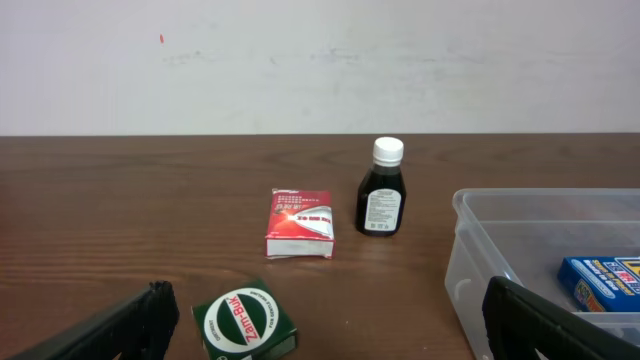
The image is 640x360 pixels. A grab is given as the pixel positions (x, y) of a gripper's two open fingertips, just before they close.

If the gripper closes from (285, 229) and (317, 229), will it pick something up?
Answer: No

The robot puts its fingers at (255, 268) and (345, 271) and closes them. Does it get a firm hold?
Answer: No

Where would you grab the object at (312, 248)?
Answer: [[262, 228], [340, 229]]

